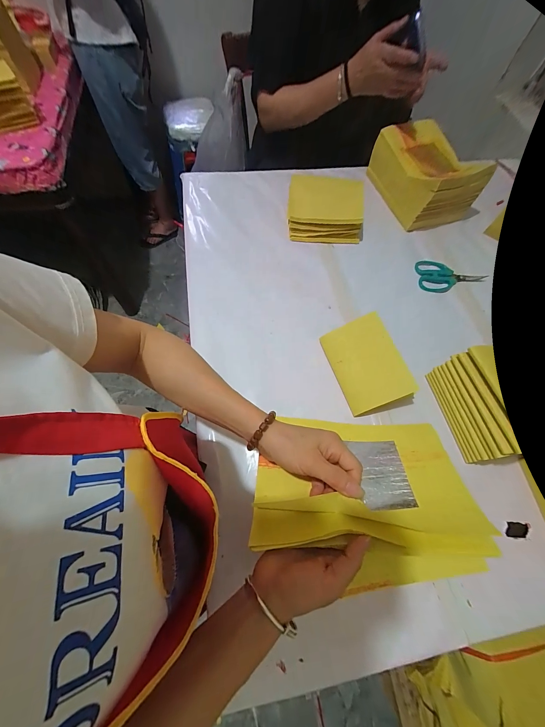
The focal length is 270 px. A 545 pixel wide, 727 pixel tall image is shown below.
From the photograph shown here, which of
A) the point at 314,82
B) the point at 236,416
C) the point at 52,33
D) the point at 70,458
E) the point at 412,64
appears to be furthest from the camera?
the point at 52,33

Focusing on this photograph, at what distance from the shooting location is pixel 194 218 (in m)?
0.63

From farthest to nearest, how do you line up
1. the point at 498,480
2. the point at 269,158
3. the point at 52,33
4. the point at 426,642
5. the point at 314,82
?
the point at 52,33, the point at 269,158, the point at 314,82, the point at 498,480, the point at 426,642

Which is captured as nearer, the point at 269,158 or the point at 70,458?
the point at 70,458

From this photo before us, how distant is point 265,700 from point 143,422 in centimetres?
37.9

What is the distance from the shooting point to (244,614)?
231mm

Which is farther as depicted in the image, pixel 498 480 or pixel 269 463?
pixel 498 480

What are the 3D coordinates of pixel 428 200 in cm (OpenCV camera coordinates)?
(34.0, -35.5, 58.8)

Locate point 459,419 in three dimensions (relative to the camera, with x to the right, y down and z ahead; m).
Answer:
(0.306, 0.092, 0.441)

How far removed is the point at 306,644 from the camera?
1.119 ft

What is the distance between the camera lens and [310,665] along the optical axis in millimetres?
328

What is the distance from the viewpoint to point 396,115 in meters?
0.66

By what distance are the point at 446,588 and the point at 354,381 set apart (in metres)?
0.31

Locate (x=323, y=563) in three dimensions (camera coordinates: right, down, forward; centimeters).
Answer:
(4.6, 18.0, 24.2)

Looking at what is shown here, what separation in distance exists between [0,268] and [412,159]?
0.80 meters

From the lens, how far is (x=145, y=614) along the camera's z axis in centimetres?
15.6

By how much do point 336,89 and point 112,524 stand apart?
92.3 centimetres

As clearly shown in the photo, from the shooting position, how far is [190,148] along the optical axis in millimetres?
1442

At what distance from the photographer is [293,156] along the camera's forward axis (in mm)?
846

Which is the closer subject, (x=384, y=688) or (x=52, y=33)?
(x=384, y=688)

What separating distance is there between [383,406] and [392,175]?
0.57 meters

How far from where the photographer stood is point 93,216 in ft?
5.44

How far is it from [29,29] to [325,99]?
1.57 metres
